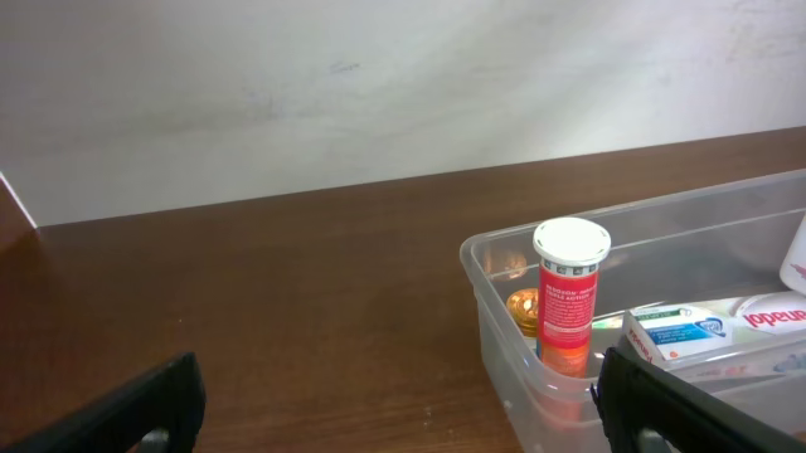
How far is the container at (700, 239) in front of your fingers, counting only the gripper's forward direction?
21.6 centimeters

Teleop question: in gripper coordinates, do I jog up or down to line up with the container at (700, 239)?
down

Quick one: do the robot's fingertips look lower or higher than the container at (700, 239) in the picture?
lower

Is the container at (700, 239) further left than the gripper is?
no

